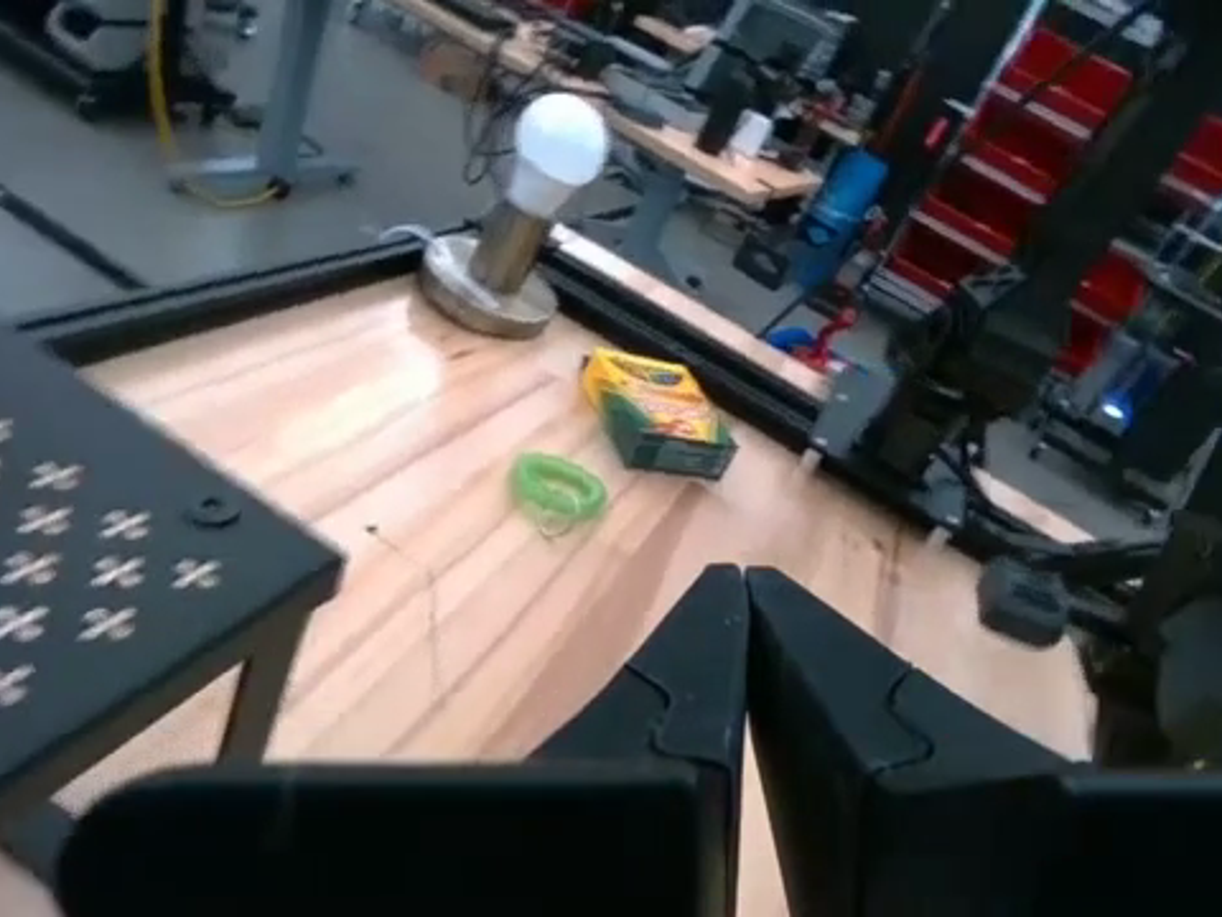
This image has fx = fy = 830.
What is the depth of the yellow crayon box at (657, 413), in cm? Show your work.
Actual size ≈ 8.7 cm
Endpoints: (591, 404), (725, 423)
Size in the image = √((725 − 591)² + (423 − 404)²) = 135 px
Distance from the camera = focal length × actual size ÷ size in the image = 830 × 8.7 ÷ 135 = 53.5 cm
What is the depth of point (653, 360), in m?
0.574
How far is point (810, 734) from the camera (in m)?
0.071
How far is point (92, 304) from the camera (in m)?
0.377
